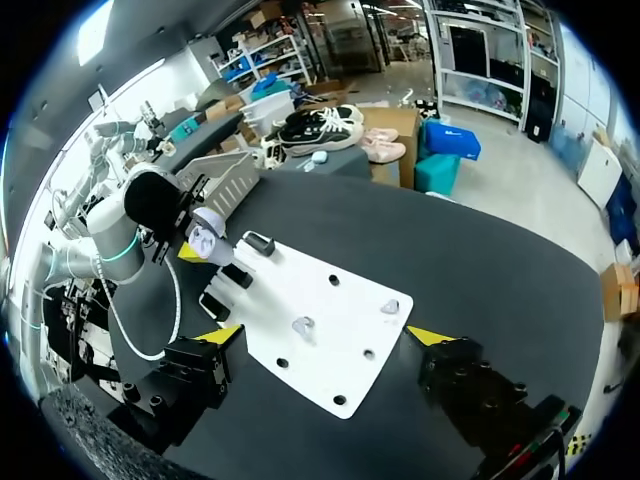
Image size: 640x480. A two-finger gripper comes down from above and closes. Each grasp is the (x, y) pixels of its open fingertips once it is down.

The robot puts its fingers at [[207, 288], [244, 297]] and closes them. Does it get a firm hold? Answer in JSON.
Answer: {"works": false, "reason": "slips"}

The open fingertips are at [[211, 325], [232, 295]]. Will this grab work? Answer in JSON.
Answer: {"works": true}

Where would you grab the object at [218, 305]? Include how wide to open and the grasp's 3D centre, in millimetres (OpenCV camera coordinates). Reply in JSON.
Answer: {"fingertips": [[211, 319], [226, 297]], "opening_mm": 43, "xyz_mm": [-162, 88, 286]}

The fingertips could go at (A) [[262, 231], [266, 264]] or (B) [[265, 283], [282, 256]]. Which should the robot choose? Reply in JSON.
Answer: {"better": "A", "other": "misses"}

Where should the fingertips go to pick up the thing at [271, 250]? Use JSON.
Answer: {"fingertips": [[255, 260], [271, 236]]}

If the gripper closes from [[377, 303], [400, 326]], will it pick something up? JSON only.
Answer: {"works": true}

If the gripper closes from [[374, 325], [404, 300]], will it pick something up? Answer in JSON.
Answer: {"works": true}

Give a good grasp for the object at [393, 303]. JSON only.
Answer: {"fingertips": [[380, 301], [401, 325]]}

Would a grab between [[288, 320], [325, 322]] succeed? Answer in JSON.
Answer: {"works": true}

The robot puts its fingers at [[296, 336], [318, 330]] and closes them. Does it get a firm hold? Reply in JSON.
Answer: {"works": true}

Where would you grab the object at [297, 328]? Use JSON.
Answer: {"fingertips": [[288, 325], [325, 328]]}

